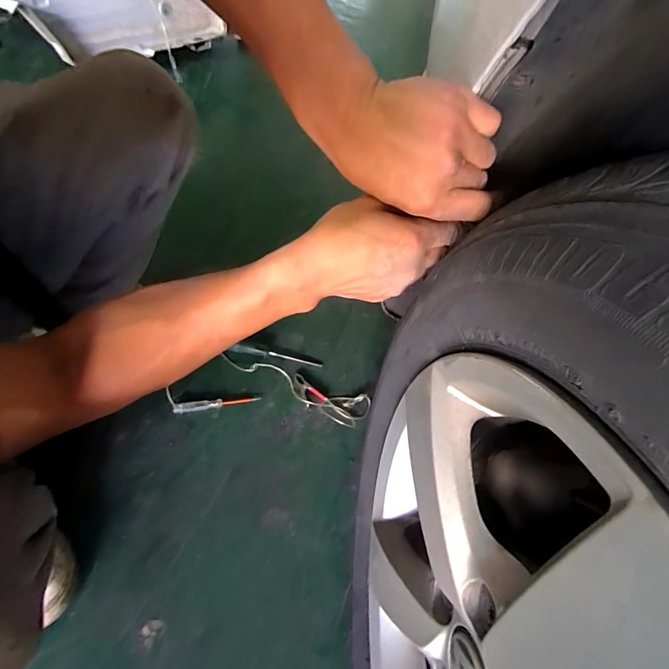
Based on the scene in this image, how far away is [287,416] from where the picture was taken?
642 millimetres

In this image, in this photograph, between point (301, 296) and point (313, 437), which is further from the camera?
point (313, 437)

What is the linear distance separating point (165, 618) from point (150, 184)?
0.518m

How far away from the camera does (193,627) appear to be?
1.511ft

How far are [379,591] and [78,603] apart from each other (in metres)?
0.377

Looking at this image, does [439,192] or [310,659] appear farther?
[310,659]

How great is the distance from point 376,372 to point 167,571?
17.19 inches

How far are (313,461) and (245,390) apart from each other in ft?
0.549

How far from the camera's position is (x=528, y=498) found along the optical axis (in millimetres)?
274

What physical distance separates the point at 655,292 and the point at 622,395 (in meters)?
0.035

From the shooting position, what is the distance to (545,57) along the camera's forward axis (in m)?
0.214

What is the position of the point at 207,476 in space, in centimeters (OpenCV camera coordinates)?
(-19.3, 21.7, 57.5)

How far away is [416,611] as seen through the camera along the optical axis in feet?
0.992

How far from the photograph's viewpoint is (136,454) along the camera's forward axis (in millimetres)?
577

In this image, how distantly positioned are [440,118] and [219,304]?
0.650 feet

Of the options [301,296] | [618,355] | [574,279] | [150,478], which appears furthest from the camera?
[150,478]

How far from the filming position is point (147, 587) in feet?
1.576

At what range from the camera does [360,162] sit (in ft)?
0.860

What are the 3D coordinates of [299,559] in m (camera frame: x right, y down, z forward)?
(-0.047, 0.309, 0.518)

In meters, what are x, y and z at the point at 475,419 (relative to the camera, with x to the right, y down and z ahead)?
(0.102, 0.062, 0.274)

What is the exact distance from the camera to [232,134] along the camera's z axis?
129.8 cm

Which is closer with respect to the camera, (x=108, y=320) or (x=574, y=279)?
(x=574, y=279)

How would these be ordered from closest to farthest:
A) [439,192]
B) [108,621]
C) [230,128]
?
1. [439,192]
2. [108,621]
3. [230,128]
